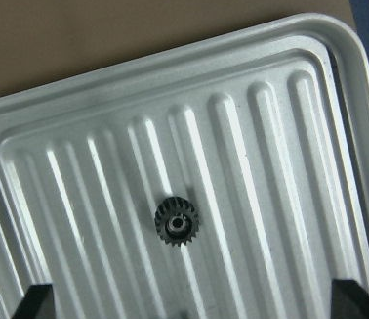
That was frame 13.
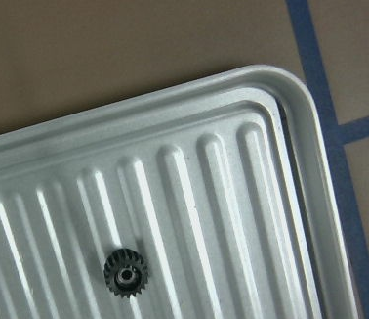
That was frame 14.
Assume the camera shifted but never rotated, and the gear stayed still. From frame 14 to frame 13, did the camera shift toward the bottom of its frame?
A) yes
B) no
A)
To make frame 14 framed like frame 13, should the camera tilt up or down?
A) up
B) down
B)
